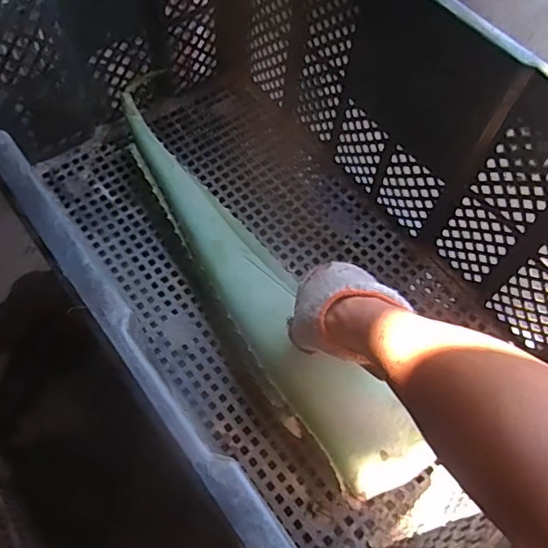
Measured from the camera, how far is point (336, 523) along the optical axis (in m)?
0.504

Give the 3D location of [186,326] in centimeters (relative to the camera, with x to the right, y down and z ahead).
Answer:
(-9.9, 5.9, 59.7)

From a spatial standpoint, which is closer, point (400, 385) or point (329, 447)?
point (400, 385)

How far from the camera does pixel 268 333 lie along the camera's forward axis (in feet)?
1.758

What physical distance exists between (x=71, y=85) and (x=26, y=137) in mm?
282

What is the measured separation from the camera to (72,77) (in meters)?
0.634

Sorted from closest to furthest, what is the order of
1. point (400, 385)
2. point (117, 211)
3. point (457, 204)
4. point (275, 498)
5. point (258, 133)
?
point (400, 385) → point (275, 498) → point (457, 204) → point (117, 211) → point (258, 133)

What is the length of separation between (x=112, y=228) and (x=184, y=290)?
12.5 centimetres

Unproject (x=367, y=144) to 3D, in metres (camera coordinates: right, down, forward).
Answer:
(0.112, -0.154, 0.626)

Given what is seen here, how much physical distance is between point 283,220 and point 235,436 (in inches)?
10.96

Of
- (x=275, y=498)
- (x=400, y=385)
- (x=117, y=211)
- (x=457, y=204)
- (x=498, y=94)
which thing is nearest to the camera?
(x=400, y=385)

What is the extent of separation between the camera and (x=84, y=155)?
0.701m

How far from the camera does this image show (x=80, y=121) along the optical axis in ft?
2.278

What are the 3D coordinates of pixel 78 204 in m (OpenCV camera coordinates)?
(-0.246, -0.088, 0.663)

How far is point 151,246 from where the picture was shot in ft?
2.117

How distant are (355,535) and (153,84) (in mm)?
611

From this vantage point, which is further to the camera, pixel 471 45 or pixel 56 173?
pixel 56 173

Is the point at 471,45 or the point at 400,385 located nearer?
the point at 400,385

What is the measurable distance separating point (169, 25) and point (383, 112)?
299mm

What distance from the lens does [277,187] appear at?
70.3cm

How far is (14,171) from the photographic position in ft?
1.125

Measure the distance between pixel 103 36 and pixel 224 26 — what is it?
0.219 m

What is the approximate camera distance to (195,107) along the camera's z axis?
758mm
